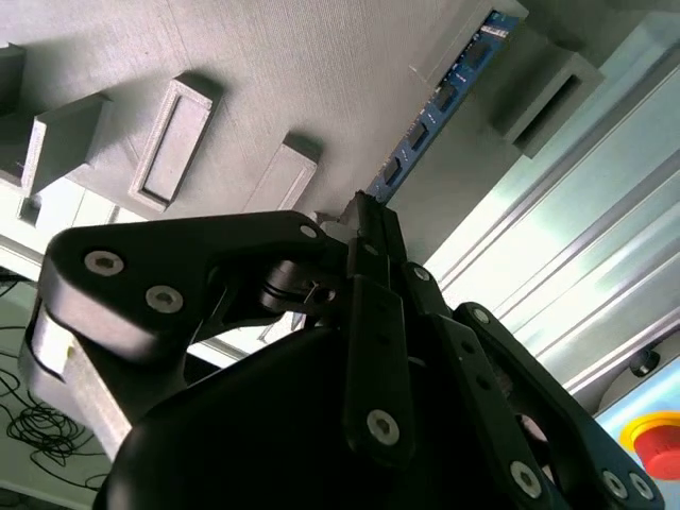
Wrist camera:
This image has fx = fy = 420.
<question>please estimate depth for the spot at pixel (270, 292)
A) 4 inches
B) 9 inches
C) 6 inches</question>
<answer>A</answer>
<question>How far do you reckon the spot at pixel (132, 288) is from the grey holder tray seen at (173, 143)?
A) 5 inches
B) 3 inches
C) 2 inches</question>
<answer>A</answer>
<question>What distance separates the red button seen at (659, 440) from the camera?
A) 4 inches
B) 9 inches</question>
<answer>B</answer>
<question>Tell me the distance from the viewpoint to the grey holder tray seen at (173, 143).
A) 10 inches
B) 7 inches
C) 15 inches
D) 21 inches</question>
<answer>B</answer>
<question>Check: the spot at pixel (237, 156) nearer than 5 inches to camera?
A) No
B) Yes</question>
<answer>A</answer>
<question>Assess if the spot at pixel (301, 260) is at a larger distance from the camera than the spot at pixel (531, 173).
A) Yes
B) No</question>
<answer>B</answer>
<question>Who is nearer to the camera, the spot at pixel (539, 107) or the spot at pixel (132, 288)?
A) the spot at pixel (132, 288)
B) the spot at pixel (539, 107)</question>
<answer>A</answer>
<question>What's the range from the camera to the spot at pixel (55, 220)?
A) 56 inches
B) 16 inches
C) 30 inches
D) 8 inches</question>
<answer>D</answer>
